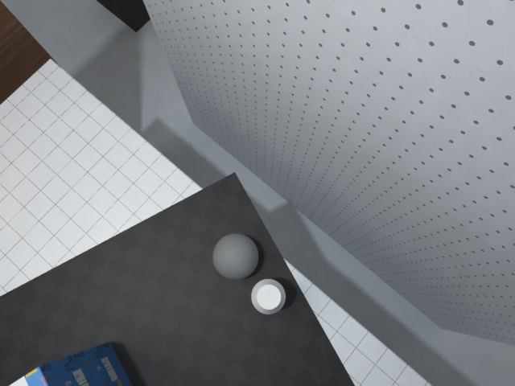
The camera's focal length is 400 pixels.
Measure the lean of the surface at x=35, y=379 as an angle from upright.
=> around 90°
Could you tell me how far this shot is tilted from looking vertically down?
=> around 13°
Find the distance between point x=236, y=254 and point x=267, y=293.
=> around 7.9 cm
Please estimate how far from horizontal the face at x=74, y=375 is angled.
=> around 90°
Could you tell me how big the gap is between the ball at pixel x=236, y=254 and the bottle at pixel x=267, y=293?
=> around 1.6 cm
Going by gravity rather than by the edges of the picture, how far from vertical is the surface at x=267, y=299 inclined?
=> around 90°
